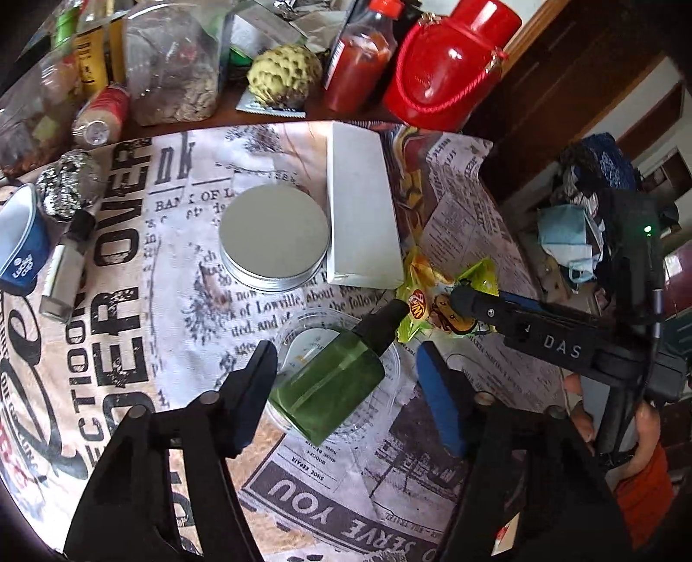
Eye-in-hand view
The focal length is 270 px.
Next: depth of the spot at pixel (x=511, y=140) minus depth of the spot at pixel (x=267, y=189).
The spot at pixel (x=511, y=140) is farther by 0.989 meters.

Work out which of the spot at pixel (x=216, y=382) and the spot at pixel (x=273, y=153) is closer to the camera.
Going with the spot at pixel (x=216, y=382).

Where along the depth axis is the spot at pixel (x=345, y=386), counting from the camera?
It's 0.116 meters away.

From the spot at pixel (x=216, y=382), how far is the spot at pixel (x=267, y=189)?
About 0.123 meters apart.

I want to know how far the spot at pixel (x=340, y=145) is from the camera.
It's about 0.202 meters away.

